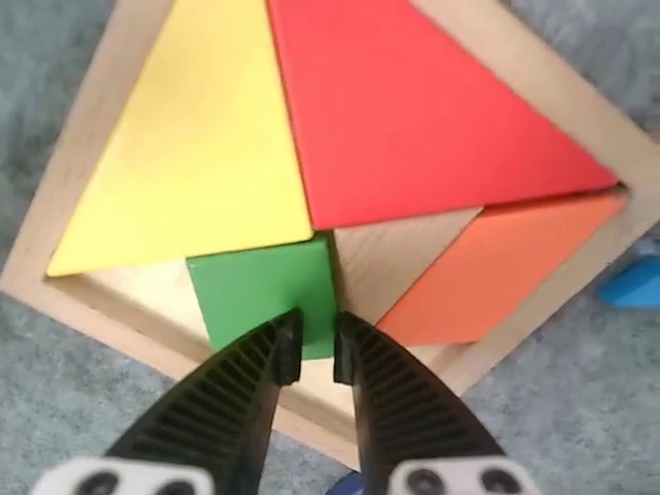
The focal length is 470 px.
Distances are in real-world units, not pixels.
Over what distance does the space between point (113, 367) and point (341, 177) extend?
0.290 feet

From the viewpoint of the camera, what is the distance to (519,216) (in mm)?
104

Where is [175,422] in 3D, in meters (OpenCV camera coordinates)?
(-0.026, 0.032, 0.084)

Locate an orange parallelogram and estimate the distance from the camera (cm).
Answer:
(496, 268), 11.1 cm

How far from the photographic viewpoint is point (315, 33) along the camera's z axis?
0.09 meters

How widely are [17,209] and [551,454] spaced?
16.7 cm

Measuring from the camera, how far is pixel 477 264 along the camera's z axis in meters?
0.11

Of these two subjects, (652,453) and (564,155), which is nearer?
(564,155)

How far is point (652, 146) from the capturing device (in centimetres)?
9.4

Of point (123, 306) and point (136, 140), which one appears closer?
point (136, 140)

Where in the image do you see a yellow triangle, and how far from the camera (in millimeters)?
(196, 166), 104 millimeters

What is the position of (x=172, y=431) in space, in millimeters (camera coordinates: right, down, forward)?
(-26, 33, 82)

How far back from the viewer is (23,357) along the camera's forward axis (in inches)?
5.31

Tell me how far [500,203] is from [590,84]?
0.03 m

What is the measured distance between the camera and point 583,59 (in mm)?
94

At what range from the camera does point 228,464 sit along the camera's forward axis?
76 millimetres

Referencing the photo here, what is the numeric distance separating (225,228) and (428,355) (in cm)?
6.4

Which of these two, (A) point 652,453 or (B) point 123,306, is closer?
(B) point 123,306

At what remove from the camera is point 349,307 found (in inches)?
4.68

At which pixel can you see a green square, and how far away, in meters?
(262, 294), 0.117 meters

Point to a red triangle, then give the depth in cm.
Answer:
(413, 114), 9.6 cm
